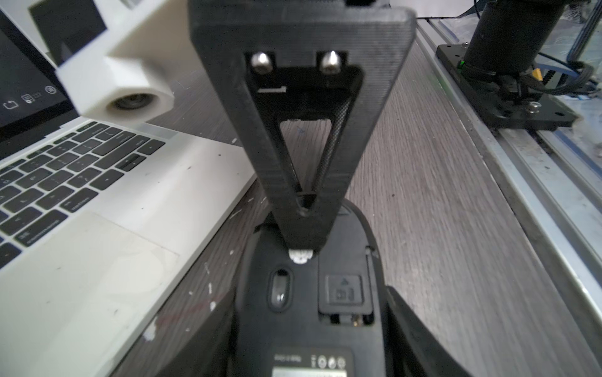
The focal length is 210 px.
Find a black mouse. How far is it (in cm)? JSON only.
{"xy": [303, 333], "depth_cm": 7.1}
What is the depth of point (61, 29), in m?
0.08
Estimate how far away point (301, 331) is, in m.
0.07
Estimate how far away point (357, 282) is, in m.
0.08
